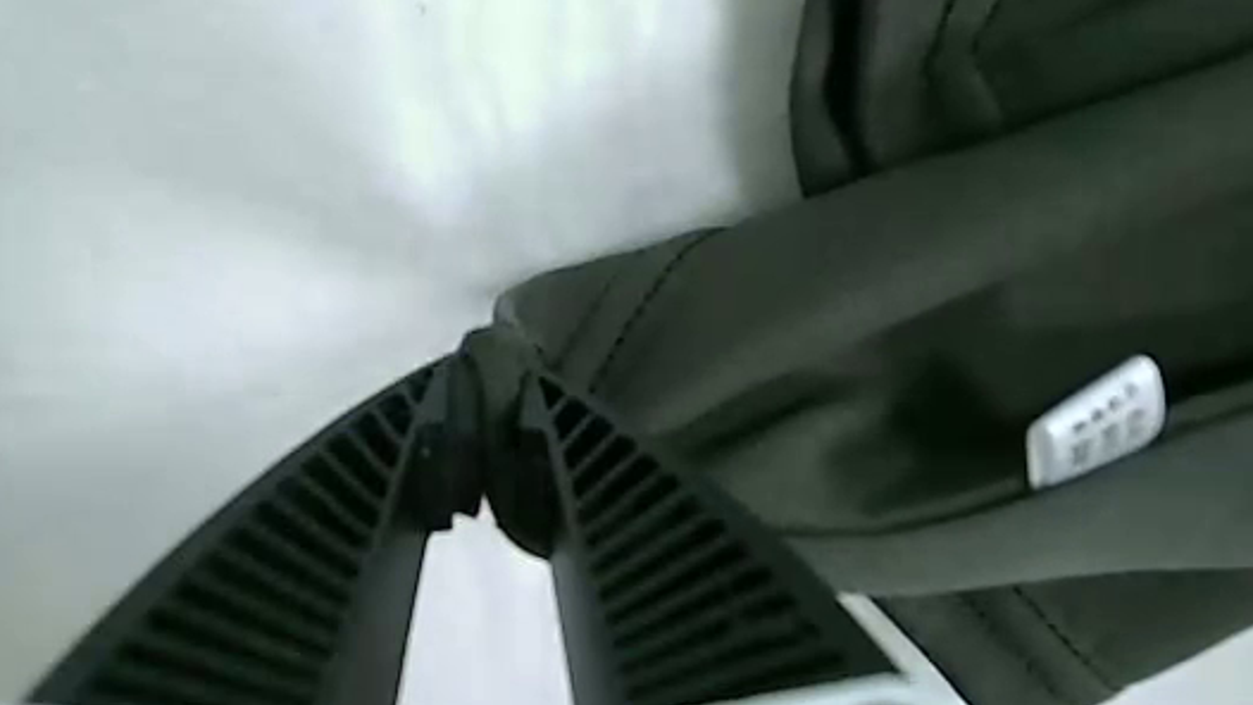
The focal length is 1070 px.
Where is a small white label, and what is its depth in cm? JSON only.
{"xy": [1094, 422], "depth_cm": 14.3}
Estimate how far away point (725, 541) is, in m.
0.093
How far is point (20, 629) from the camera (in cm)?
18.0
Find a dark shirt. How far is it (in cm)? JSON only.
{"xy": [977, 289], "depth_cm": 13.8}
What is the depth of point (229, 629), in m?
0.085
